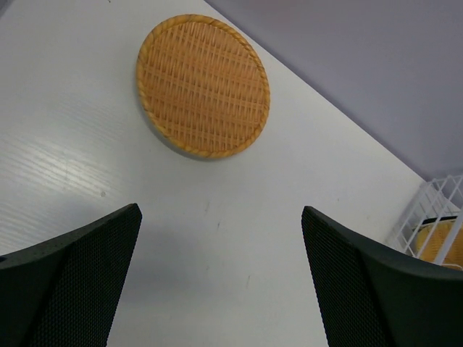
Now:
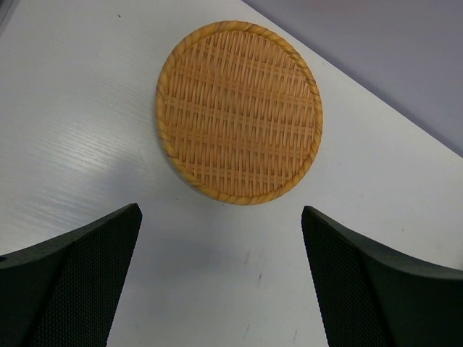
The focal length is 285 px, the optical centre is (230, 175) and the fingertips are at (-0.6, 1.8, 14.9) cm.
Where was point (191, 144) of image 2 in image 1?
[164, 105]
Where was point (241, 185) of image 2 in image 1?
[203, 142]
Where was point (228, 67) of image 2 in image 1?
[195, 50]
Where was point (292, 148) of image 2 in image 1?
[245, 118]
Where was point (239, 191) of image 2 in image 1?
[201, 146]
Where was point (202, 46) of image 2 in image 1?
[175, 31]
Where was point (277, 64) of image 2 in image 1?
[234, 52]
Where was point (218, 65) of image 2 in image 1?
[187, 47]
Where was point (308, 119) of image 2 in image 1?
[258, 97]
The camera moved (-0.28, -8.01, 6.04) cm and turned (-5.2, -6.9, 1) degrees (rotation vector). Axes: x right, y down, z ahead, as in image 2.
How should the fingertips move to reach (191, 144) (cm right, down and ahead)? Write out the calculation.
Match in image 1: (164, 105)
Lens distortion: small
With the camera's turn undone = (164, 105) rotated by (5.2, 6.9, -1) degrees = (197, 80)
Disparity in y = 80 - 144 = -64 px
Pixels from centre = 80 - 175 = -95 px
Depth = (focal length · move down - pixels from centre · move ahead) / disparity = (285 · (-8.01) - (-95) · 6.04) / (-64) = (-2282.85 - (-573.8)) / (-64) = -1709.05 / (-64) = 26.7 cm
Right of the camera = (x - centre x) · depth / focal length = (191 - 230) · 26.7 / 285 = -3.7 cm
Down from the camera = (y - centre y) · depth / focal length = (144 - 175) · 26.7 / 285 = -2.9 cm
From the fingertips = (right, down, depth) - fingertips = (-3.7, -2.9, 26.7) - (-0.6, 1.8, 14.9) = (-3.1, -4.7, 11.8) cm
Would closing now pinch that exact spot? no
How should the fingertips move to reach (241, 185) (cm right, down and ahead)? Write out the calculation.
Match in image 1: (203, 142)
Lens distortion: small
With the camera's turn undone = (203, 142) rotated by (5.2, 6.9, -1) degrees = (236, 116)
Disparity in y = 116 - 185 = -69 px
Pixels from centre = 116 - 175 = -59 px
Depth = (focal length · move down - pixels from centre · move ahead) / disparity = (285 · (-8.01) - (-59) · 6.04) / (-69) = (-2282.85 - (-356.36)) / (-69) = -1926.49 / (-69) = 27.9 cm
Right of the camera = (x - centre x) · depth / focal length = (241 - 230) · 27.9 / 285 = 1.1 cm
Down from the camera = (y - centre y) · depth / focal length = (185 - 175) · 27.9 / 285 = 1.0 cm
From the fingertips = (right, down, depth) - fingertips = (1.1, 1.0, 27.9) - (-0.6, 1.8, 14.9) = (1.7, -0.8, 13.0) cm
Would closing now pinch that exact spot? no
